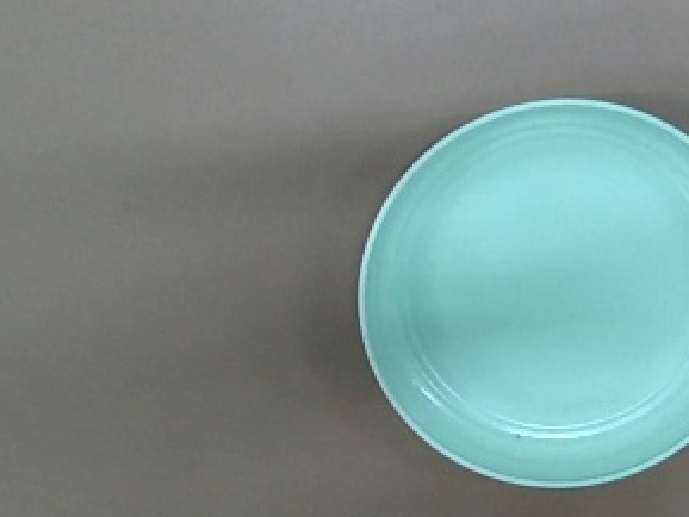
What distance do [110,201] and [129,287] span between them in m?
0.044

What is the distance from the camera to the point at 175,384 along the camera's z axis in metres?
0.500

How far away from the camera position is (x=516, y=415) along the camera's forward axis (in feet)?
1.561

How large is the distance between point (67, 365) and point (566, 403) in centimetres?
25.4

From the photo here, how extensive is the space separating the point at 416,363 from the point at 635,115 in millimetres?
164

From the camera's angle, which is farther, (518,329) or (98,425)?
(98,425)

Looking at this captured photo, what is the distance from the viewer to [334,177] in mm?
460

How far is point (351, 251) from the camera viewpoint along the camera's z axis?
0.470 meters

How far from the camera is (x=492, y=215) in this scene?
45.1cm

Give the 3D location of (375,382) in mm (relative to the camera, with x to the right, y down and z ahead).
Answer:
(17, 64, 487)

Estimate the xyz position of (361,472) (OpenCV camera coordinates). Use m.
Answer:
(0.010, 0.113, 0.502)

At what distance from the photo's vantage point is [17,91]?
468mm

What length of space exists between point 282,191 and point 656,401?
0.712 feet

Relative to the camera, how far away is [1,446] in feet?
1.710

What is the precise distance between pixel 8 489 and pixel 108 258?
5.50 inches

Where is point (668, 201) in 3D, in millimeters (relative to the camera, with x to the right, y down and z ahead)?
(159, -28, 436)

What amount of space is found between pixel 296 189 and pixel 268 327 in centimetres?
7.4

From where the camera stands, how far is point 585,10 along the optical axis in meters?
0.423

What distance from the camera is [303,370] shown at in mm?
490

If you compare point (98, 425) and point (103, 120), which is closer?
point (103, 120)

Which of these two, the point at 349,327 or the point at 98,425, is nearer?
the point at 349,327
